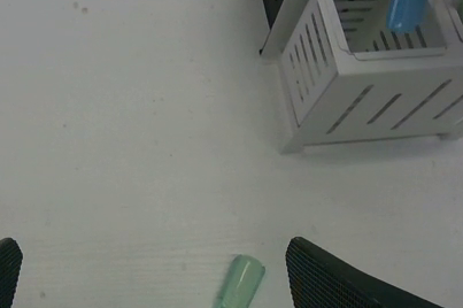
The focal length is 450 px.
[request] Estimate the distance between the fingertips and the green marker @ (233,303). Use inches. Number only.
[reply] 9.0
